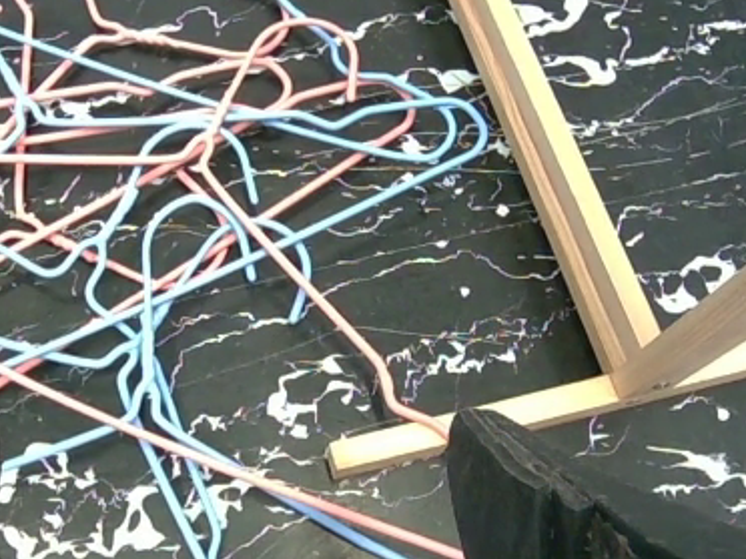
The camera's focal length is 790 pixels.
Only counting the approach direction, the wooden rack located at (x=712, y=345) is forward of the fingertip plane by 8.4cm.
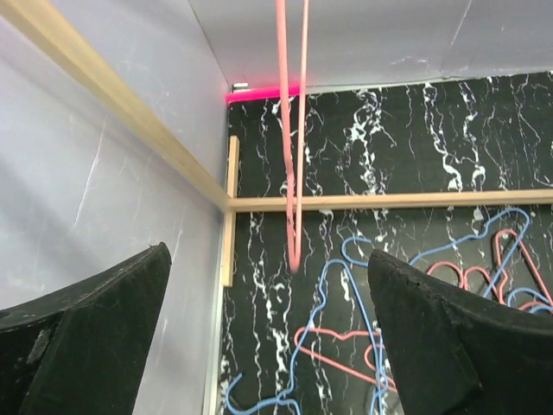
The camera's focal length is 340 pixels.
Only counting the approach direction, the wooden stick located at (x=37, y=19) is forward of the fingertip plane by 13.8cm.
